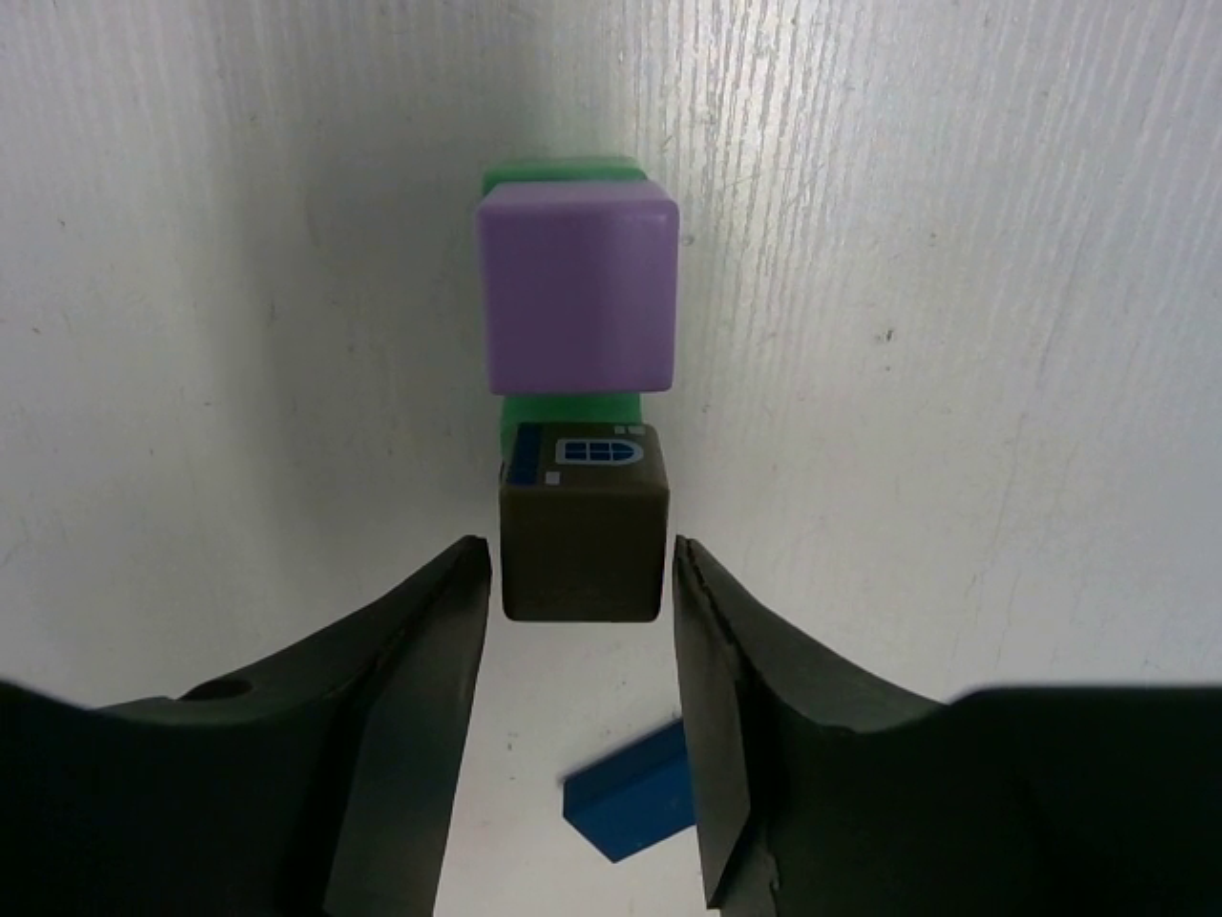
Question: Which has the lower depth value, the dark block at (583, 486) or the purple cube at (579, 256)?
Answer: The purple cube.

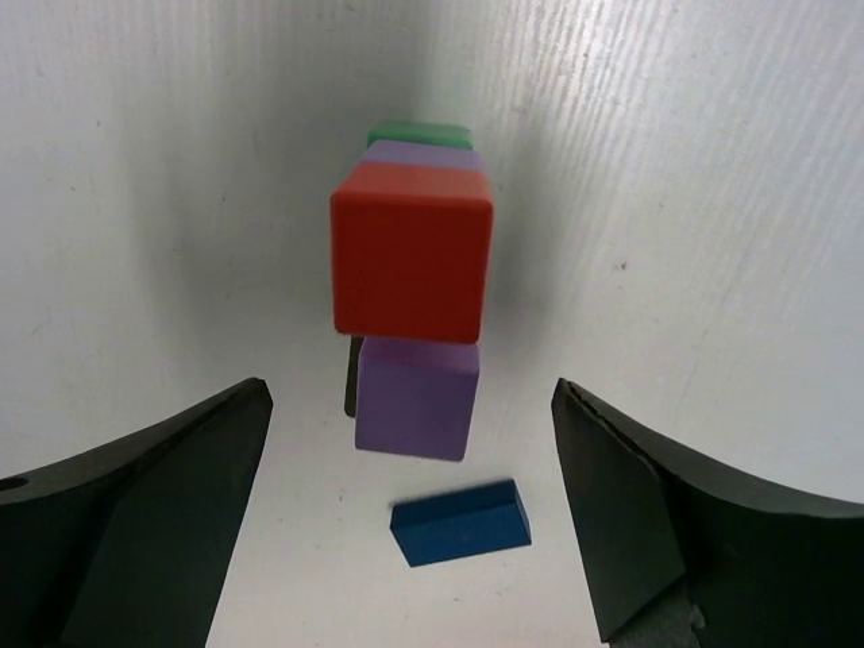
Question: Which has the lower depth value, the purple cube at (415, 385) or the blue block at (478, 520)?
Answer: The purple cube.

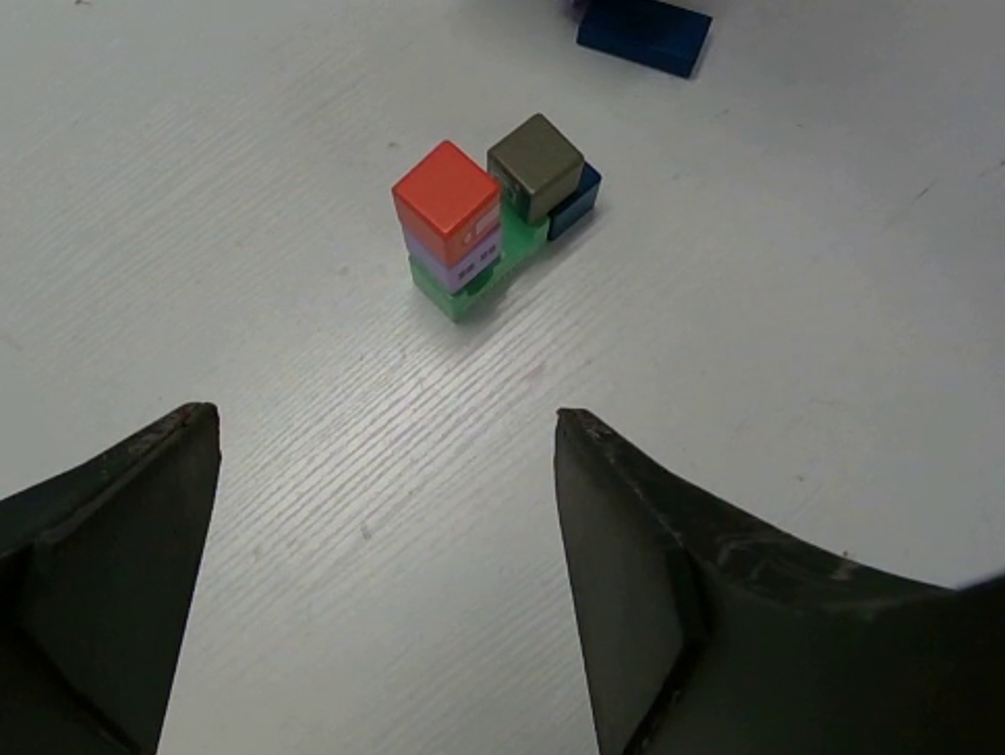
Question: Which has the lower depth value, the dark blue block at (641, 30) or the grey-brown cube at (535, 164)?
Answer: The grey-brown cube.

